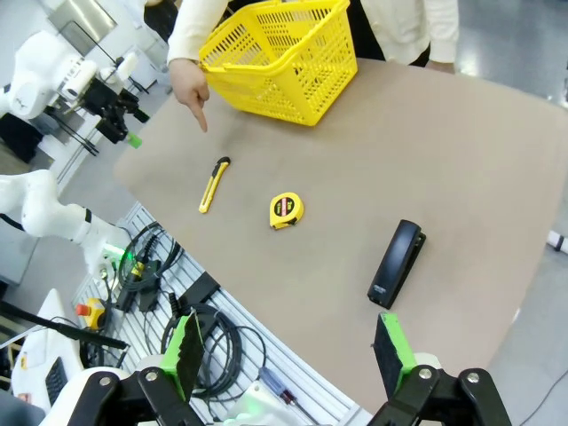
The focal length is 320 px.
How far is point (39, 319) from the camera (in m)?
0.495
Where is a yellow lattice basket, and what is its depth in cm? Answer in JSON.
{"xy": [284, 58], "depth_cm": 46.9}
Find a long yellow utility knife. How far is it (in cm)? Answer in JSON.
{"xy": [213, 185], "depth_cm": 68.7}
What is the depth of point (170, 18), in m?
1.877
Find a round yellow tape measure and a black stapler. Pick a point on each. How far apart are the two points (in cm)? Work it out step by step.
Round yellow tape measure: pixel (286, 209), depth: about 54.4 cm
Black stapler: pixel (396, 263), depth: about 39.0 cm
Gap across the image: about 15.7 cm
Depth gap = 54.4 - 39.0 = 15.4 cm
Distance = sqrt(gap across the image^2 + depth gap^2) = sqrt(15.7^2 + 15.4^2) = 22.0 cm
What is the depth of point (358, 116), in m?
0.598
